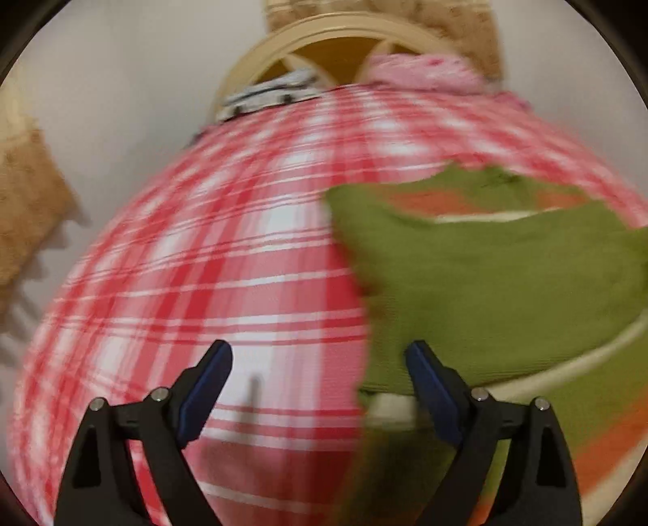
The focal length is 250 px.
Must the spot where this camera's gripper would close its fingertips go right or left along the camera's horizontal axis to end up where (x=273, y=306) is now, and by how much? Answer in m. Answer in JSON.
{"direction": "left", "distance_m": 0.031}

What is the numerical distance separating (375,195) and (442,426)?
0.20 meters

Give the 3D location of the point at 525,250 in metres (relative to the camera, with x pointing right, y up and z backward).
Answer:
(0.158, 0.020, -0.137)

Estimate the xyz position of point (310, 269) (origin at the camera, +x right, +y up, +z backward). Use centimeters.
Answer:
(-0.5, 0.5, -19.6)

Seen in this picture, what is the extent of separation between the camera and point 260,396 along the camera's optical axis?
0.439 ft

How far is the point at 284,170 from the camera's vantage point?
13.30 inches

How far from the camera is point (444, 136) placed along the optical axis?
0.35 meters

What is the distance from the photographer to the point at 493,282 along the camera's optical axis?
12.7 cm

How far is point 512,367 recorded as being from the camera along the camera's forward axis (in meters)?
0.09

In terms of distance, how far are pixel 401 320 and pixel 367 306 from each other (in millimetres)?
32

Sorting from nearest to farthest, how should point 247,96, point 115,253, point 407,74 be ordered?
point 115,253
point 407,74
point 247,96

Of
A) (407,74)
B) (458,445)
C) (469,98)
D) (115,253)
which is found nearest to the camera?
(458,445)

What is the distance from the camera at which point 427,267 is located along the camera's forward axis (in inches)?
5.63

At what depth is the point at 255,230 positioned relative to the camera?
25.0cm

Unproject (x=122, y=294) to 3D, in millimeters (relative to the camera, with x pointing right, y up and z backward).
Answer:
(-248, -24, -242)

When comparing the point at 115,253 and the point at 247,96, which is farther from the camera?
the point at 247,96

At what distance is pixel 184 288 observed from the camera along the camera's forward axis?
217 mm

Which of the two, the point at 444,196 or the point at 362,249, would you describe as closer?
the point at 362,249

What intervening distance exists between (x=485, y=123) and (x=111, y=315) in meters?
0.79

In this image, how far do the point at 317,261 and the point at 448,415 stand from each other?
0.15 meters

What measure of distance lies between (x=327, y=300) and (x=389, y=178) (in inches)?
7.08

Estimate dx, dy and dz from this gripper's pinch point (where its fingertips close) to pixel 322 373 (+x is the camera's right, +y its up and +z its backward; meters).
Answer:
(0.003, -0.022, -0.006)

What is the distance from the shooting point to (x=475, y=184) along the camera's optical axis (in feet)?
0.71

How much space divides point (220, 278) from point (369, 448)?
0.595 feet

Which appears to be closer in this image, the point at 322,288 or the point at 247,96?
the point at 322,288

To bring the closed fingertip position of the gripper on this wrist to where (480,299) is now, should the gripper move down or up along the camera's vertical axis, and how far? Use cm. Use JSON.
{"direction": "up", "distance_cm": 2.1}

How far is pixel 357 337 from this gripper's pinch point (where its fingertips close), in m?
0.03
